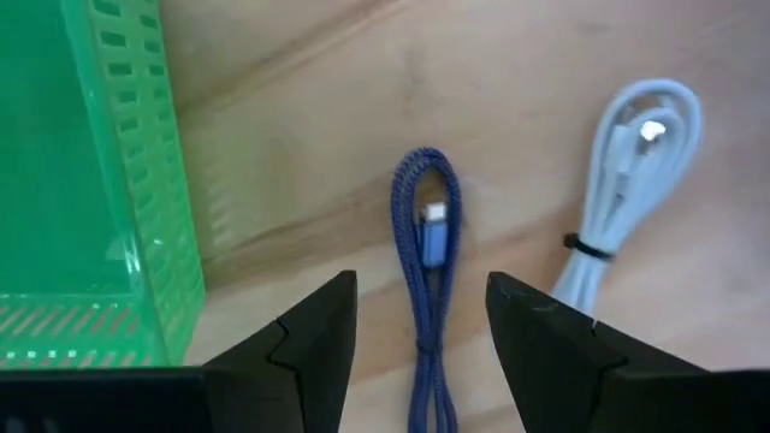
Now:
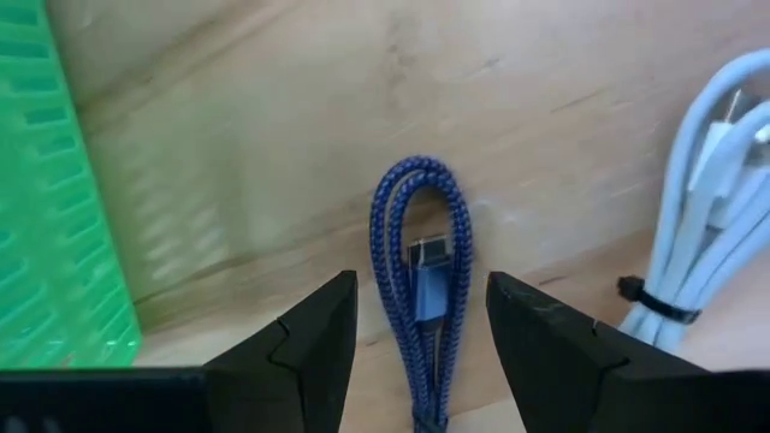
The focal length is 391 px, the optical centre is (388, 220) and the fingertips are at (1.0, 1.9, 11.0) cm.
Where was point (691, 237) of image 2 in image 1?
[606, 202]
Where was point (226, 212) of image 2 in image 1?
[279, 189]
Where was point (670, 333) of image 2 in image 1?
[599, 270]
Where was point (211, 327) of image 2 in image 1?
[259, 283]
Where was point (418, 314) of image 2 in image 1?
[424, 261]
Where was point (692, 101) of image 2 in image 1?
[605, 111]
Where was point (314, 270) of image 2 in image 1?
[343, 234]
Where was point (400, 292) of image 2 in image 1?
[412, 246]
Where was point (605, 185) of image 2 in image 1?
[551, 167]
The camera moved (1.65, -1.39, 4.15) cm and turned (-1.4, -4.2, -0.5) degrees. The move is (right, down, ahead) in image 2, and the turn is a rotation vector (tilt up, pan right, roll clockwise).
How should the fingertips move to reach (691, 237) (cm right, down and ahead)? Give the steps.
Match in image 1: (606, 202)
Lens distortion: small
Corrected for the turn = (606, 202) rotated by (1.4, 4.2, 0.5) degrees = (646, 193)
Parallax in x = 646 - 691 = -45 px
Pixels from centre = 646 - 388 = 258 px
Depth = (focal length * move right - pixels from centre * move ahead) / parallax = (391 * 1.65 - 258 * 4.15) / (-45) = (645.15 - 1070.7) / (-45) = -425.55 / (-45) = 9.5 cm
Right of the camera = (x - centre x) * depth / focal length = (691 - 388) * 9.5 / 391 = 7.4 cm
Down from the camera = (y - centre y) * depth / focal length = (237 - 220) * 9.5 / 391 = 0.4 cm
From the fingertips = (right, down, depth) - fingertips = (7.4, 0.4, 9.5) - (1.0, 1.9, 11.0) = (6.4, -1.5, -1.5) cm
Is that point where the fingertips would close? no
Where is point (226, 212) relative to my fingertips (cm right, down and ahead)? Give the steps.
Match in image 1: (279, 189)
Lens distortion: small
Corrected for the turn = (279, 189) rotated by (1.4, 4.2, 0.5) degrees = (309, 179)
Parallax in x = 309 - 226 = 83 px
Pixels from centre = 309 - 388 = -79 px
Depth = (focal length * move right - pixels from centre * move ahead) / parallax = (391 * 1.65 - (-79) * 4.15) / 83 = (645.15 - (-327.85)) / 83 = 973 / 83 = 11.7 cm
Right of the camera = (x - centre x) * depth / focal length = (226 - 388) * 11.7 / 391 = -4.8 cm
Down from the camera = (y - centre y) * depth / focal length = (212 - 220) * 11.7 / 391 = -0.2 cm
From the fingertips = (right, down, depth) - fingertips = (-4.8, -0.2, 11.7) - (1.0, 1.9, 11.0) = (-5.8, -2.1, 0.7) cm
Is that point where the fingertips would close? no
